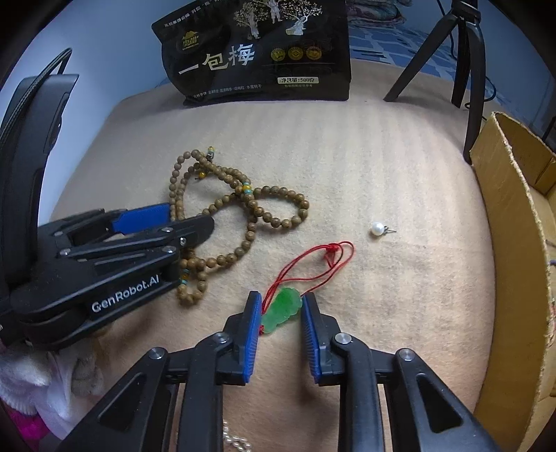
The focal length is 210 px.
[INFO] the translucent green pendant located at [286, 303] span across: 1.3 cm.
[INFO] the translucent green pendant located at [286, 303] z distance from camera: 12.0 cm.
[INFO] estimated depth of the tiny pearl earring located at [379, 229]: 12.7 cm.
